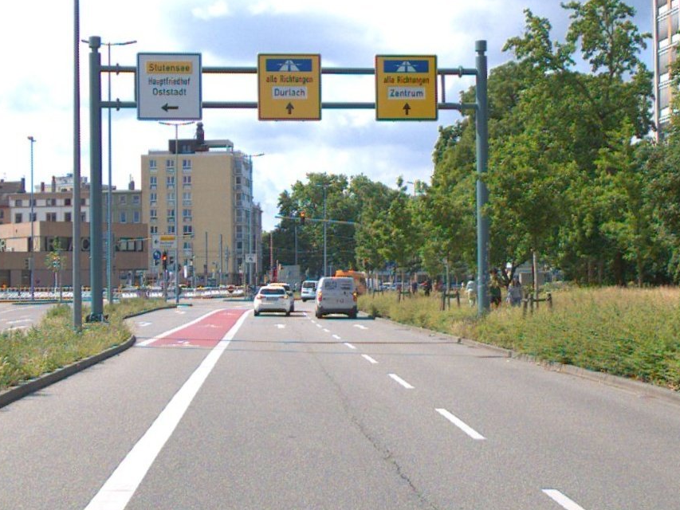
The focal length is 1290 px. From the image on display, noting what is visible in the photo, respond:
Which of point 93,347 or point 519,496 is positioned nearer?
point 519,496

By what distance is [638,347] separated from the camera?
18.4 meters

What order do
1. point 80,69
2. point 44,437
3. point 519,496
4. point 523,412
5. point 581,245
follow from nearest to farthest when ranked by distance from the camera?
point 519,496 < point 44,437 < point 523,412 < point 80,69 < point 581,245

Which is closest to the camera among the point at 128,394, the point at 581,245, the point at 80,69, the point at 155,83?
the point at 128,394

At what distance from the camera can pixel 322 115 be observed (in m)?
35.1

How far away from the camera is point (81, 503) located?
8571 millimetres

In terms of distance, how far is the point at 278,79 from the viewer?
35346mm

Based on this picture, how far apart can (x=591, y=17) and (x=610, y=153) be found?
1067 centimetres

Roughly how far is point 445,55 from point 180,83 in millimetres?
7329

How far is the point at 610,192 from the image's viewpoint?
5909 cm

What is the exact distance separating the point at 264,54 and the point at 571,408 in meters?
21.7

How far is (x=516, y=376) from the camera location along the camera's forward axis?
20.6m

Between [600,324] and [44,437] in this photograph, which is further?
[600,324]

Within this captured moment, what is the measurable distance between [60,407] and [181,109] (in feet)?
69.3

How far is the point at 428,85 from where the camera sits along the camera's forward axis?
35.9 metres

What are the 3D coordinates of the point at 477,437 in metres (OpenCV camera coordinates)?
(1.33, 1.68, 12.45)

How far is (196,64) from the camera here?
115 ft

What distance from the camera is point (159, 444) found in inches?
453

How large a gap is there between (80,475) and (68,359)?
1108 cm

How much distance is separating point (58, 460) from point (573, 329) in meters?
13.0

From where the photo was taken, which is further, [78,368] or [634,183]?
[634,183]

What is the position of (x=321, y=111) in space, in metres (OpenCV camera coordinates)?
(-0.50, -3.77, 35.52)

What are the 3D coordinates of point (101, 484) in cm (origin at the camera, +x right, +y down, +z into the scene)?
(-172, 158, 921)
